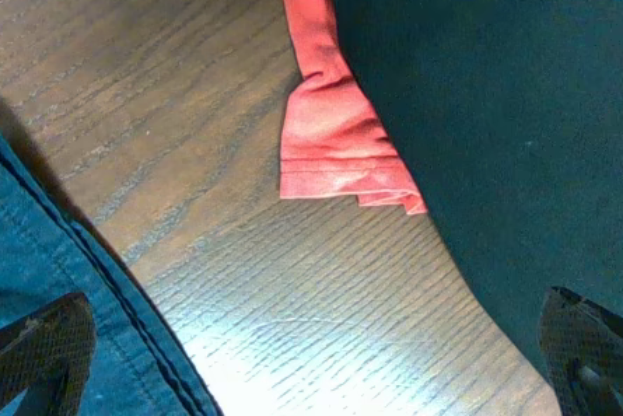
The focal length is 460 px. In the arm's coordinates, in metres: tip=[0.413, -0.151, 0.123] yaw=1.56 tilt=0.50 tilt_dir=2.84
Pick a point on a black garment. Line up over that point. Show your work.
Black garment: at (550, 31)
Where the gripper would land: (272, 245)
Error right in the picture ≈ 0.146 m
Error up in the picture ≈ 0.112 m
Picture right, in the arm's axes = (cos(yaw), sin(yaw)) = (cos(1.56), sin(1.56)) = (0.011, 1.000)
Picture up, in the arm's axes = (-sin(yaw), cos(yaw)) = (-1.000, 0.011)
Move = error right × picture right + error up × picture up = 0.146 × (0.011, 1.000) + 0.112 × (-1.000, 0.011) = (-0.110, 0.147) m
Goal = tip + move = (0.413, -0.151) + (-0.110, 0.147) = (0.303, -0.004) m
Distance to move = √((-0.110)² + 0.147²) = 0.184 m
Lined up already (within 0.02 m)? 0.184 ≥ 0.02, so no
